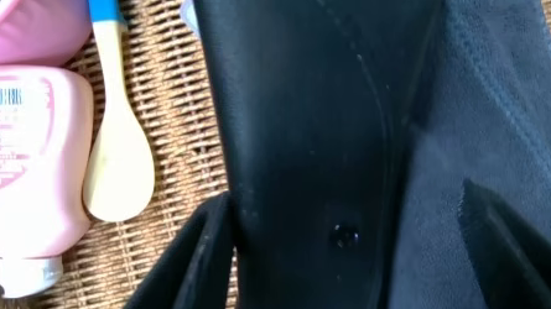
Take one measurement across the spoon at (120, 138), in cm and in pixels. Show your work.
Actual span ≈ 10.5 cm
Endpoints: (119, 222), (123, 19)
Span in the image = √((123 - 119)² + (222 - 19)²) = 203 px
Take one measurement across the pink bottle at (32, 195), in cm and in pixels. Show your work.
Actual span ≈ 10.5 cm
Endpoints: (32, 66), (32, 283)
Span in the image = 283 - 66 = 217 px
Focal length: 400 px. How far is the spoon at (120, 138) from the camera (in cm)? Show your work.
Depth = focal length · actual span / span in the image = 400 · 10.5 / 203 = 20.7 cm
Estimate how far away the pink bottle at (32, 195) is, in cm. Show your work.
Depth = focal length · actual span / span in the image = 400 · 10.5 / 217 = 19.4 cm
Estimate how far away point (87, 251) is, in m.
0.218
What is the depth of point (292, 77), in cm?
10.0
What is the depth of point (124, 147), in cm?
20.8
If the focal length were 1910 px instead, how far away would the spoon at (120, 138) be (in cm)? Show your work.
Depth = focal length · actual span / span in the image = 1910 · 10.5 / 203 = 98.8 cm
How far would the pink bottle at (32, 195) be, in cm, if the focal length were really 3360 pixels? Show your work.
Depth = focal length · actual span / span in the image = 3360 · 10.5 / 217 = 162.6 cm
